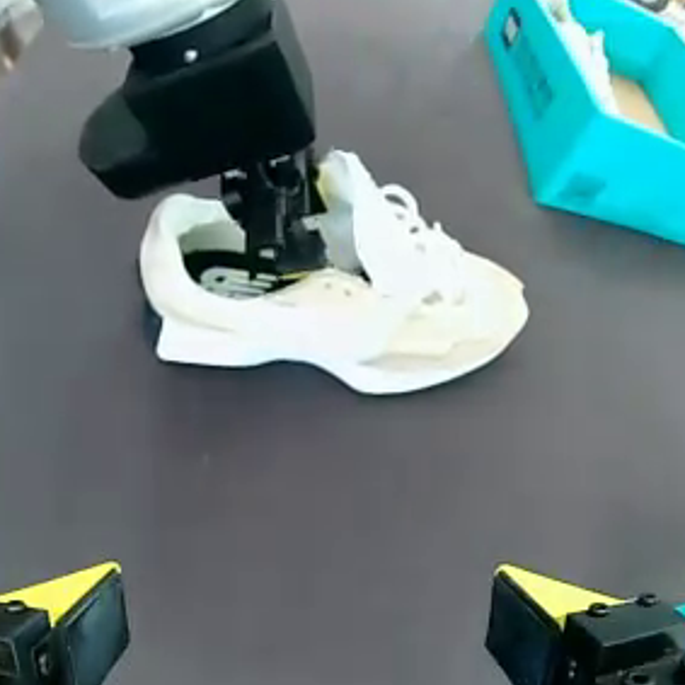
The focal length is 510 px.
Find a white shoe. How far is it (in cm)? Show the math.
Pixel: (434, 313)
Opposite edges: (320, 366), (354, 158)
Size in the image = sqrt((354 - 320)^2 + (366 - 158)^2) = 211 px
Physical size ≈ 14.1 cm
Distance from the camera = focal length * physical size / size in the image = 510 * 14.1 / 211 = 34.1 cm
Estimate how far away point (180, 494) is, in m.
0.346
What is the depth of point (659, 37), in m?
0.506
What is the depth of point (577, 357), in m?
0.415
